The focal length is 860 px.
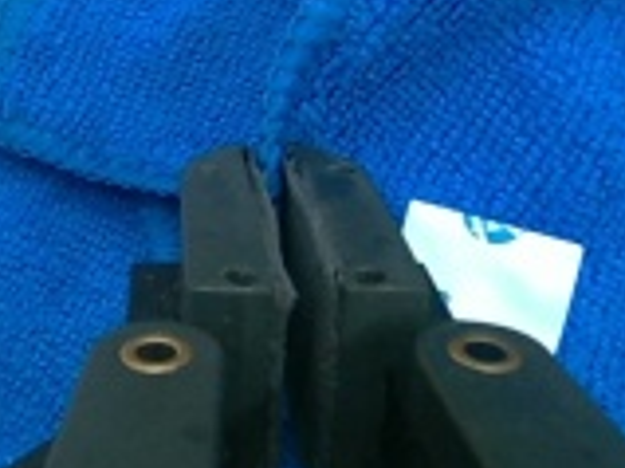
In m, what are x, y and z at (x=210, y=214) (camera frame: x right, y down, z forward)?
(-0.011, -0.002, 0.093)

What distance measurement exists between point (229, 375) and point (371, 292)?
0.049ft

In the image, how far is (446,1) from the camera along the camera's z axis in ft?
0.46

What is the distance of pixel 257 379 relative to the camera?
0.08m

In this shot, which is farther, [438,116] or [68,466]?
[438,116]

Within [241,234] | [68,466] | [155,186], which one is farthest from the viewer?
[155,186]

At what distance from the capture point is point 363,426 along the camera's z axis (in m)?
0.08

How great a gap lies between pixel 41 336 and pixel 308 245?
1.69 inches

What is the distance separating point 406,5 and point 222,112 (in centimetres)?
3.4

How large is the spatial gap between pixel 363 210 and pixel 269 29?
0.07m

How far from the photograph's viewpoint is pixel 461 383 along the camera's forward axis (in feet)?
0.23

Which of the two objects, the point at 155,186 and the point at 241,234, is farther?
the point at 155,186

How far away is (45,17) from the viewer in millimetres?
142

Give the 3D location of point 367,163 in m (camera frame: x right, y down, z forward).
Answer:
(0.008, -0.011, 0.134)

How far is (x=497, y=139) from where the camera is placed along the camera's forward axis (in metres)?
0.14

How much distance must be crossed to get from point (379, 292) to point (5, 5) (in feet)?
0.32

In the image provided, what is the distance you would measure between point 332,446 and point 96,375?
0.083ft

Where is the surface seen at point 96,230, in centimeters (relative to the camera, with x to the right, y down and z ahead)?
(-3.2, -0.1, 12.3)

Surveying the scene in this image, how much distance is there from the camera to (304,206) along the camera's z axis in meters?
0.09

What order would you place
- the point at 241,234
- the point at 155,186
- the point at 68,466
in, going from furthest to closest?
the point at 155,186
the point at 241,234
the point at 68,466

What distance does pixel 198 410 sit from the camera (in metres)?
0.07

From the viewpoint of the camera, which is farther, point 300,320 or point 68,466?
point 300,320

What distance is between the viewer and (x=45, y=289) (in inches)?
4.52
